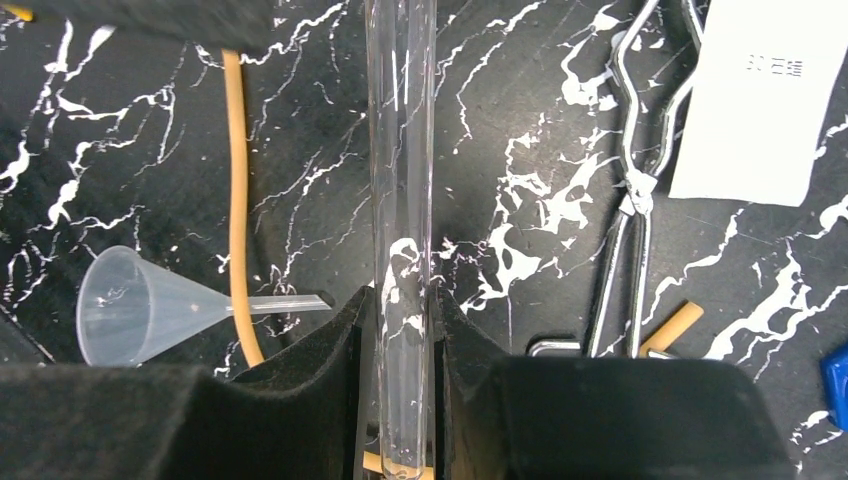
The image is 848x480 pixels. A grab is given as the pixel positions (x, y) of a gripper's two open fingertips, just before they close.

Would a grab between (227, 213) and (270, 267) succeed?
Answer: No

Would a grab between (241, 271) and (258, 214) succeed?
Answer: No

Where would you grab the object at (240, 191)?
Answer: [[217, 215], [273, 193]]

